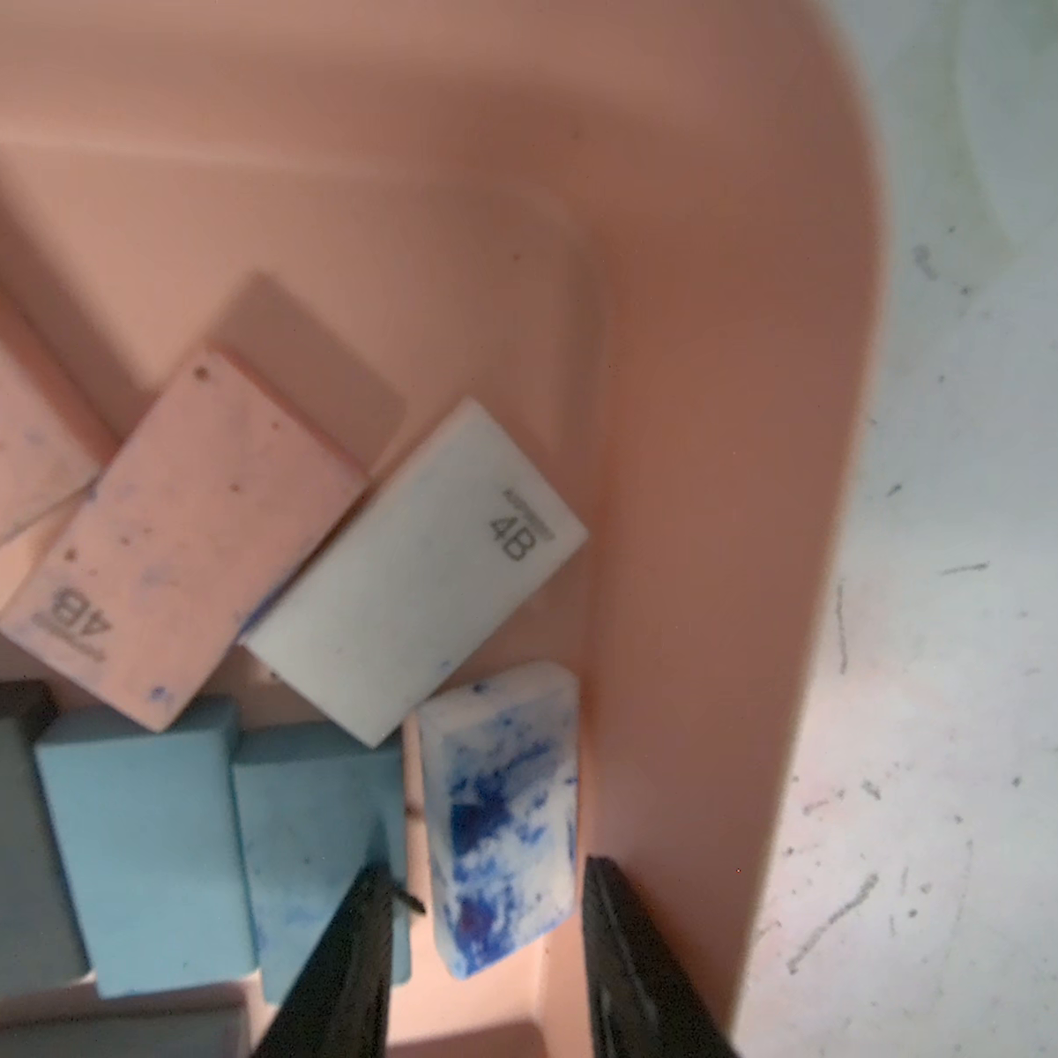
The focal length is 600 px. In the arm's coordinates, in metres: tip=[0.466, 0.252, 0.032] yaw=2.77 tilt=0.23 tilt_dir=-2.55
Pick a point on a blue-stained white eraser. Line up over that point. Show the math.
Blue-stained white eraser: at (496, 733)
Where the gripper would land: (473, 884)
Error right in the image ≈ 0.003 m
Error up in the image ≈ 0.025 m
Image right, in the arm's axes = (cos(yaw), sin(yaw)) = (cos(2.77), sin(2.77)) = (-0.932, 0.363)
Image up, in the arm's axes = (-sin(yaw), cos(yaw)) = (-0.363, -0.932)
Move = error right * image right + error up * image up = 0.003 * (-0.932, 0.363) + 0.025 * (-0.363, -0.932) = (-0.012, -0.022) m
New position = tip + move = (0.466, 0.252) + (-0.012, -0.022) = (0.454, 0.230) m
Distance to move = sqrt((-0.012)^2 + (-0.022)^2) = 0.025 m
Lined up before the move (within 0.02 m)? 0.025 >= 0.02, so no
